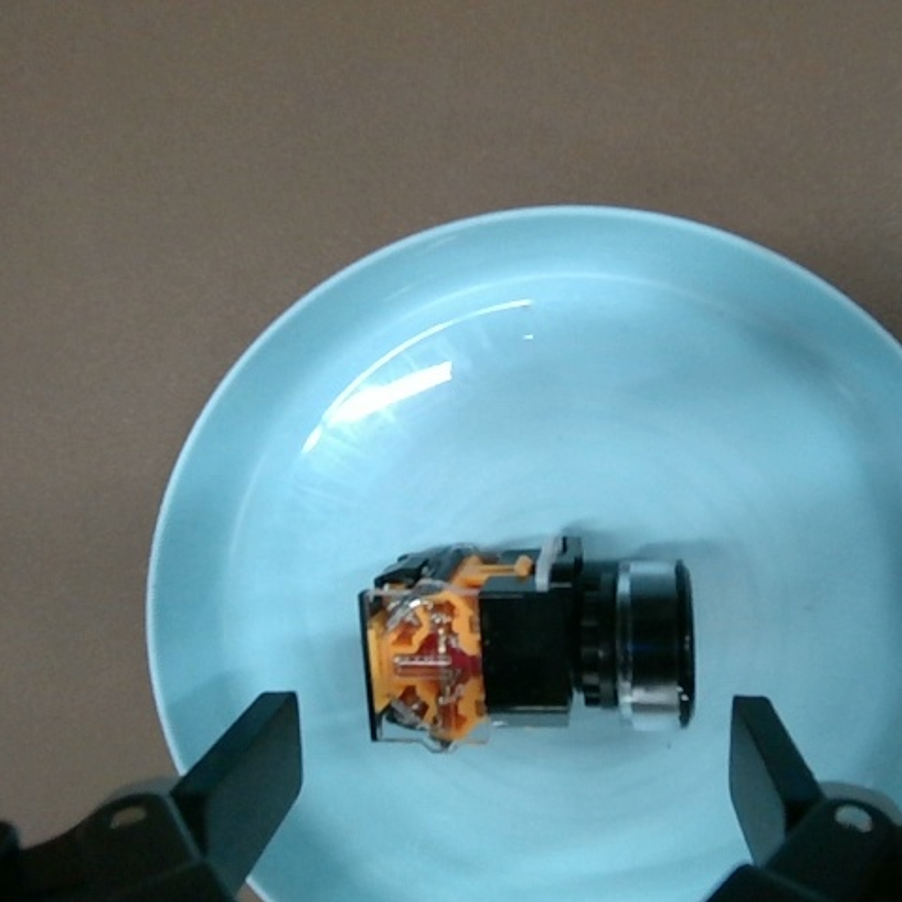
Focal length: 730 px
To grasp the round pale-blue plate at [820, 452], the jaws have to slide right.
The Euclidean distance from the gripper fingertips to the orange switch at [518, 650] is 1.3 inches.
